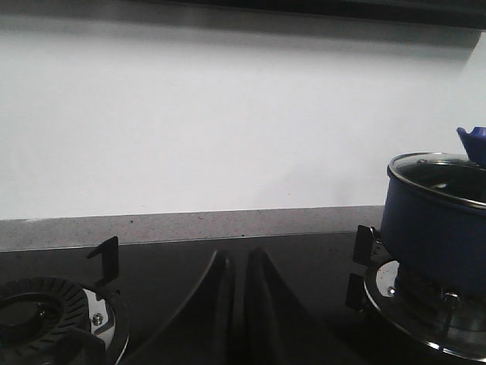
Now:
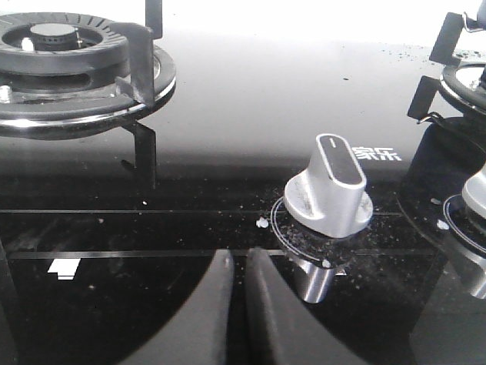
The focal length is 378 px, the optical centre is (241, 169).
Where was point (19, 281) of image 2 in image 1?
out of view
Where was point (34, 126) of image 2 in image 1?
out of view
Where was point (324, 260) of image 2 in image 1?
out of view
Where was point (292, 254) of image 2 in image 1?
out of view
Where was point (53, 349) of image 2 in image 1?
out of view
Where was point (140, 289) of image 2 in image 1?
out of view
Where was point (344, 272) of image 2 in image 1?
out of view
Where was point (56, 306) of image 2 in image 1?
out of view
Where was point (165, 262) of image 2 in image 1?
out of view
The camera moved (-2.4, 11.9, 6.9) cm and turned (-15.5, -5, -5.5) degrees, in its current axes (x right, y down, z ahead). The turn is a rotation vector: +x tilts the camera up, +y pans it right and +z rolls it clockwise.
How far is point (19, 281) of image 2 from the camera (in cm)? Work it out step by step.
In image 1: out of view, so can't triangulate
Depth ≈ 15.0 cm
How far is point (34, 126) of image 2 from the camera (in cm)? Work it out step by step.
In image 1: out of view, so can't triangulate
Depth ≈ 23.9 cm
